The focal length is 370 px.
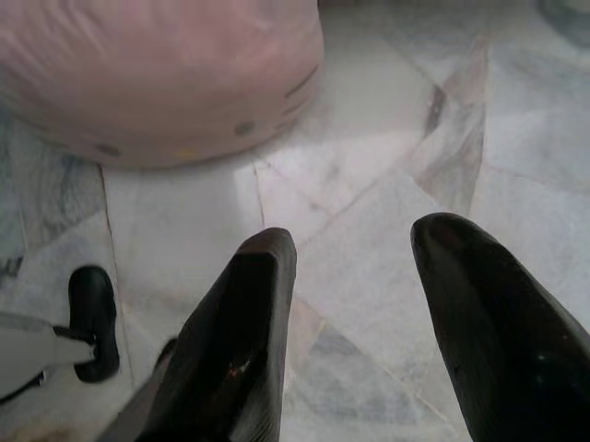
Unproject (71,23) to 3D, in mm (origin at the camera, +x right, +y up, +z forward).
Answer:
(-221, 192, 371)

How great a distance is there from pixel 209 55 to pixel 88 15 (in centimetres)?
12.6

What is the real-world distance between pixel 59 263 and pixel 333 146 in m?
0.510

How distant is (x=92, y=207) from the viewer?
2.058 ft

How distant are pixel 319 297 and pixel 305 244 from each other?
0.097 m

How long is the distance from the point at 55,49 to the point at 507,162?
734 millimetres

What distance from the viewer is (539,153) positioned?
0.713m

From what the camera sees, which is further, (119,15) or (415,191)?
(415,191)

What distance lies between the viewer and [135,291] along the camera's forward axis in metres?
0.632

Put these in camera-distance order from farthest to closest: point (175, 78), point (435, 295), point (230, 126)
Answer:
1. point (230, 126)
2. point (175, 78)
3. point (435, 295)

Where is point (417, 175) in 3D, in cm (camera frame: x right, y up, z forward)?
(23.0, 7.3, 68.2)

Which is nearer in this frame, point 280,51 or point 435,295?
point 435,295

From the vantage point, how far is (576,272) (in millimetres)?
700

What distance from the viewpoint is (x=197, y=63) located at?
0.442 metres

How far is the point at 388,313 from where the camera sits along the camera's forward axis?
2.151 ft

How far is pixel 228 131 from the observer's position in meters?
0.567

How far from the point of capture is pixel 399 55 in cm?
68.8

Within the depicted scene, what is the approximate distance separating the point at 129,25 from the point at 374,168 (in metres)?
0.443

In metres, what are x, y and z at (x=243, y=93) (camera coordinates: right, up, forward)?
(-0.066, 0.165, 0.503)

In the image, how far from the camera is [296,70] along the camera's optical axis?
20.17 inches

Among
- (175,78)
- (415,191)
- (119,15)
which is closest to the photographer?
(119,15)

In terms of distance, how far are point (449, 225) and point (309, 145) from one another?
1.933 ft

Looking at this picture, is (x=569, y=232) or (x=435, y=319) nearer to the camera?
(x=435, y=319)
